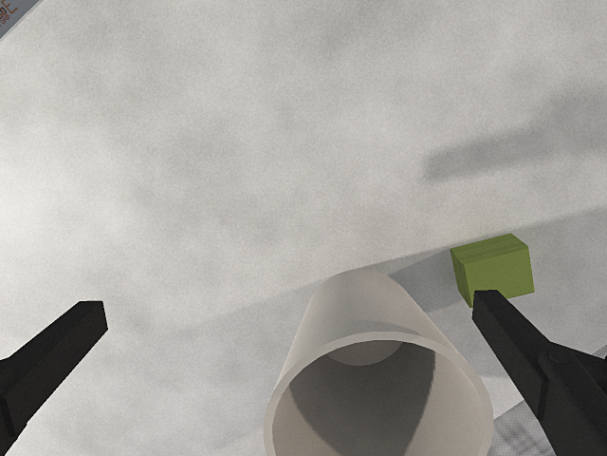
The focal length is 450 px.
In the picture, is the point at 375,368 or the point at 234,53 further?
the point at 375,368

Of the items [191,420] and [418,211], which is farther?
[191,420]

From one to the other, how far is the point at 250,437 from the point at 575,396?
202 mm

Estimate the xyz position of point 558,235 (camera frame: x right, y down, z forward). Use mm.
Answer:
(120, 3, 205)

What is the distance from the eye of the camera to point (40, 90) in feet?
0.64

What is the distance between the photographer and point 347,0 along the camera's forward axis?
0.592 feet

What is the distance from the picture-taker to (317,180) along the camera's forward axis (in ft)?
0.66

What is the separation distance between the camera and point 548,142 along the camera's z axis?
193mm

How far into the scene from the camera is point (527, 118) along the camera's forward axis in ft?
0.62

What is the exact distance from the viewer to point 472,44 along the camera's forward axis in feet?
0.60

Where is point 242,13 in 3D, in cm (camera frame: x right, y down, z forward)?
(-2.4, -8.6, 18.4)

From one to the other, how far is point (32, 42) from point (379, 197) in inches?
6.18

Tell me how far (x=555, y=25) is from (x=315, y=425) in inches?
7.49

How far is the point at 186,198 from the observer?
0.21 meters

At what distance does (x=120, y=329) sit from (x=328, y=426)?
0.369 ft

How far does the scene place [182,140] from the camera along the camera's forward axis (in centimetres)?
20.0
